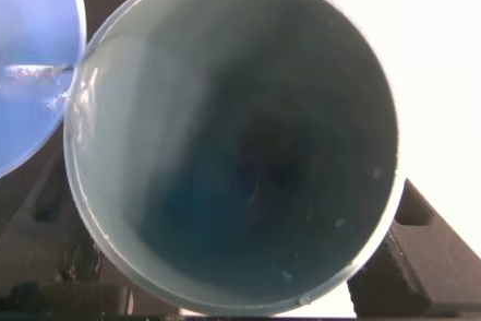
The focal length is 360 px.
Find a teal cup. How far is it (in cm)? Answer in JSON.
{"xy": [238, 141], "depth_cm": 13.6}
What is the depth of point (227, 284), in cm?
7.7
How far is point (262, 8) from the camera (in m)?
0.085
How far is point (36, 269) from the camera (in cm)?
6.9
